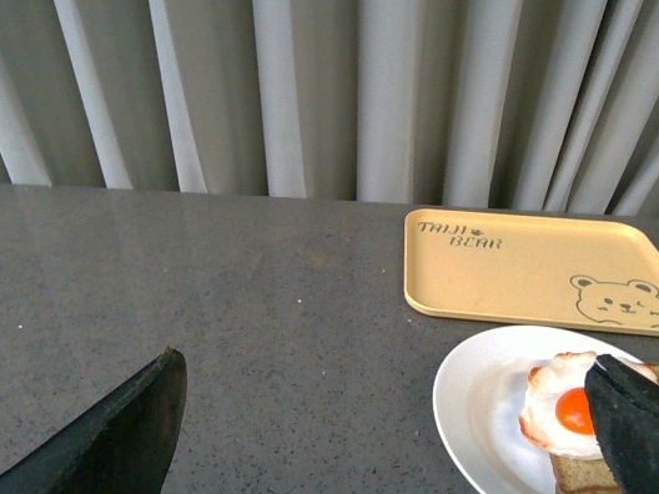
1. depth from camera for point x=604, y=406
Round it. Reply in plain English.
Estimated at 9cm.
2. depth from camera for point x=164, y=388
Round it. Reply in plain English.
Estimated at 9cm.
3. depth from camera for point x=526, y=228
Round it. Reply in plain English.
Estimated at 66cm.
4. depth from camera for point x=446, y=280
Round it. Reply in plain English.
Estimated at 55cm.
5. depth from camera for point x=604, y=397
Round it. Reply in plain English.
Estimated at 9cm.
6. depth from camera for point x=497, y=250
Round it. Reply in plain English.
Estimated at 61cm.
